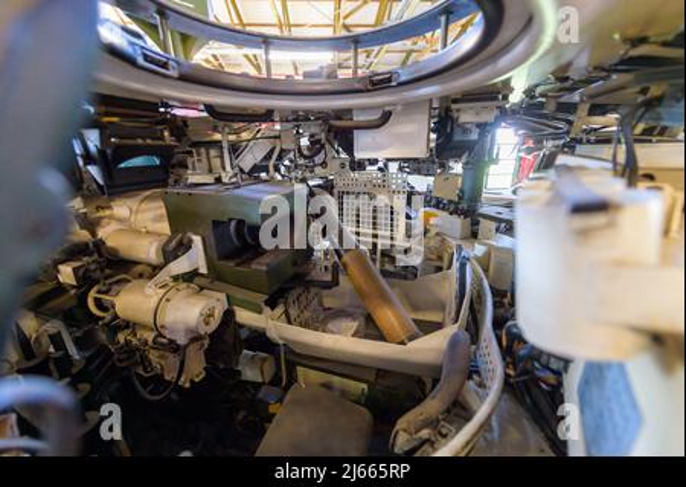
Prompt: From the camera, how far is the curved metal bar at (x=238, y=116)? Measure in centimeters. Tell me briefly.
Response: The depth of the curved metal bar at (x=238, y=116) is 119.0 centimeters.

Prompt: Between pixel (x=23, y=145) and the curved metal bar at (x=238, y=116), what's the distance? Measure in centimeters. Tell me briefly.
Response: Going straight from pixel (x=23, y=145) to the curved metal bar at (x=238, y=116) covers 82.7 centimeters.

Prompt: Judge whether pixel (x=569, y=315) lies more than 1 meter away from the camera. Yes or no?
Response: No

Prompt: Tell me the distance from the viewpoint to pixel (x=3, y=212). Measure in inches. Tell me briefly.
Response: The depth of pixel (x=3, y=212) is 16.8 inches.

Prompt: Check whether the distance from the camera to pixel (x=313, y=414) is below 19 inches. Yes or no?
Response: No

